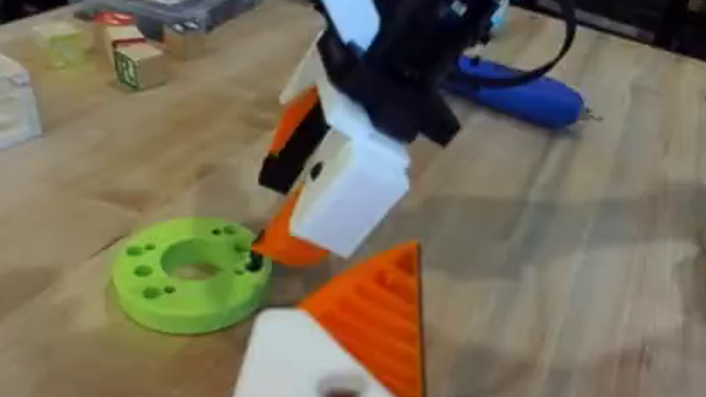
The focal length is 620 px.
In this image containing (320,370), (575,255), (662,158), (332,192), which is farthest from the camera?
(662,158)

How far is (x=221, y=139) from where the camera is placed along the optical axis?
21.04 inches

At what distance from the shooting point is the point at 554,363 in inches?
14.23

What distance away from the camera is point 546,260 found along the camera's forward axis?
1.449 ft

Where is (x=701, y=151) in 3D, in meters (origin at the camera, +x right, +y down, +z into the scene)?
(0.360, -0.049, 0.613)

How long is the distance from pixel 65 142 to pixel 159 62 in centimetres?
12.1

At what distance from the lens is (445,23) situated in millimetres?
286

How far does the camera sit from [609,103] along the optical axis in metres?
0.69

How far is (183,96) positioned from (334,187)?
0.33 m

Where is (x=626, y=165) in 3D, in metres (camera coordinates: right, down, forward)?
(0.261, -0.032, 0.573)

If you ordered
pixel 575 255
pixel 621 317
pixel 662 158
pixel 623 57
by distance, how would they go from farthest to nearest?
pixel 623 57 > pixel 662 158 > pixel 575 255 > pixel 621 317

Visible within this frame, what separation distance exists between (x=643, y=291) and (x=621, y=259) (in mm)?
35

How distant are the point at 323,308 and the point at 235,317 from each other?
0.24 meters

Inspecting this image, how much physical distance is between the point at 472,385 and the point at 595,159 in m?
0.32

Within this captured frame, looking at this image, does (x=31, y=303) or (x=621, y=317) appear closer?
(x=31, y=303)

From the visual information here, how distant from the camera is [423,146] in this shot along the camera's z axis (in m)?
0.56

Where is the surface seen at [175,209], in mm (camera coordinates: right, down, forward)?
(-123, 8, 452)

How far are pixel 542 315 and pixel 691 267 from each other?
0.487ft

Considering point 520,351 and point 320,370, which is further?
point 520,351

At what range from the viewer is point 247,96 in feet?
1.98

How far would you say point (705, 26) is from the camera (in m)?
1.54

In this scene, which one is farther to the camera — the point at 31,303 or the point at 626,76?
the point at 626,76

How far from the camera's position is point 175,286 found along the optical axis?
0.36 metres
